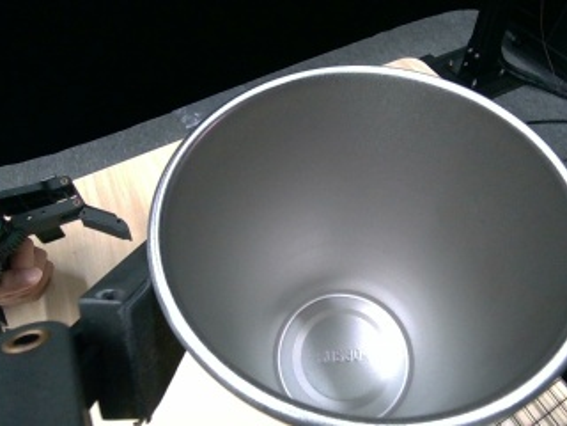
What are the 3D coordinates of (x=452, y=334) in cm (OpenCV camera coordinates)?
(4.3, 3.1, 9.4)

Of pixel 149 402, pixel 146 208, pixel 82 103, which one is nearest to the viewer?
pixel 149 402

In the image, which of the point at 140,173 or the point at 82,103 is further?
the point at 82,103

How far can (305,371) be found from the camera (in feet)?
0.36

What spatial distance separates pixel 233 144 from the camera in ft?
0.29

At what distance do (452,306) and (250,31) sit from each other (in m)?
1.21

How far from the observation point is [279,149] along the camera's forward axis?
9.4 centimetres

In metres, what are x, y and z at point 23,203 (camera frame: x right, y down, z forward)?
(-0.198, -0.007, 0.313)

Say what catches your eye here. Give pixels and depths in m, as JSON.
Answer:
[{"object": "yellow steel-lined tumbler", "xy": [374, 240], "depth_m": 0.113}]

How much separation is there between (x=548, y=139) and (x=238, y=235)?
1.50 m

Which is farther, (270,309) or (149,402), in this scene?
(270,309)

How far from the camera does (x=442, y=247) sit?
3.88 inches

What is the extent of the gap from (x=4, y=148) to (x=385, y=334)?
1.28m

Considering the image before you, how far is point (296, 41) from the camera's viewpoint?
4.084 ft

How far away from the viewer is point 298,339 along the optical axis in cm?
11.6

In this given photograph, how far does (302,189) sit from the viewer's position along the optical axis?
0.10m

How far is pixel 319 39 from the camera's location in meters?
1.27
